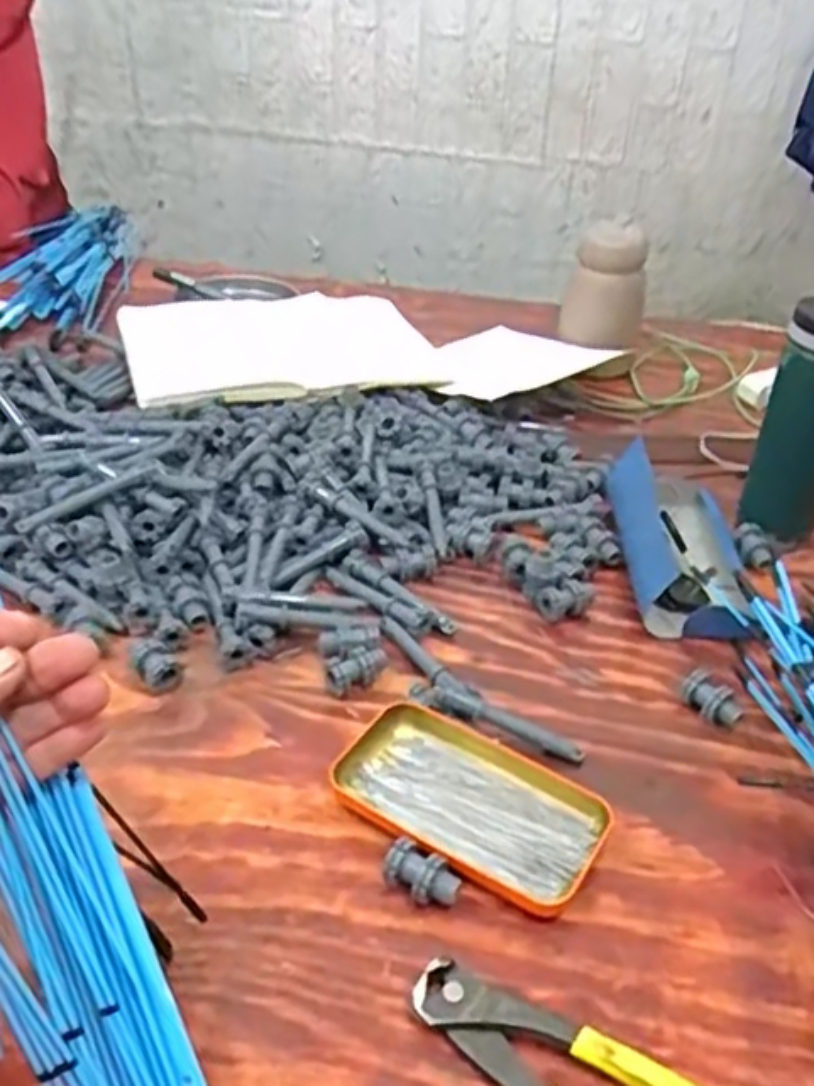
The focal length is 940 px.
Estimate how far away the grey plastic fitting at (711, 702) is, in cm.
57.8
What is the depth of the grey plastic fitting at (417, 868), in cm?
47.1
